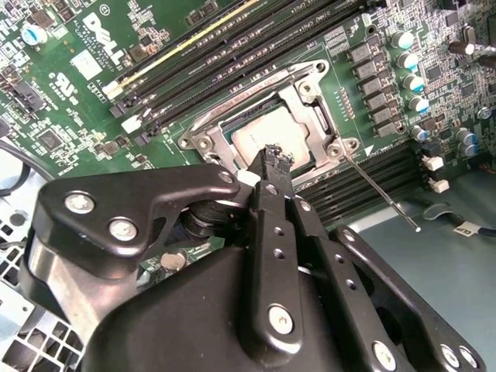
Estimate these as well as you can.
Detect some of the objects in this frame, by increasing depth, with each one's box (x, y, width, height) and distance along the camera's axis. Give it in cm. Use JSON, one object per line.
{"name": "silver cylindrical capacitor", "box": [20, 25, 28, 21], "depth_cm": 15.4}
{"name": "silver cylindrical capacitor", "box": [391, 31, 24, 19], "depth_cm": 16.2}
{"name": "black RAM slot", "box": [148, 6, 210, 130], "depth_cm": 16.4}
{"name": "silver cylindrical capacitor", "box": [448, 41, 27, 15], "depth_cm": 16.4}
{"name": "silver cylindrical capacitor", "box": [396, 52, 23, 18], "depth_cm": 16.7}
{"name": "black RAM slot", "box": [122, 0, 207, 108], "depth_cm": 16.8}
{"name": "silver cylindrical capacitor", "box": [402, 74, 23, 18], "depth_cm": 17.4}
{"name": "green motherboard", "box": [0, 0, 496, 180], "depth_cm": 17.7}
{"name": "silver cylindrical capacitor", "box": [408, 96, 21, 17], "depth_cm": 18.1}
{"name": "silver cylindrical capacitor", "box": [410, 126, 18, 17], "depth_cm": 19.1}
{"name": "black cable", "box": [0, 140, 54, 41], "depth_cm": 19.1}
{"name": "silver cylindrical capacitor", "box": [456, 128, 21, 18], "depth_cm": 19.4}
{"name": "silver cylindrical capacitor", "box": [459, 143, 19, 14], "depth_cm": 19.8}
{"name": "black cable", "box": [408, 197, 88, 40], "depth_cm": 19.9}
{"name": "black cable", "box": [0, 163, 31, 35], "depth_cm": 20.8}
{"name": "black RAM slot", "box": [299, 143, 126, 83], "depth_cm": 21.3}

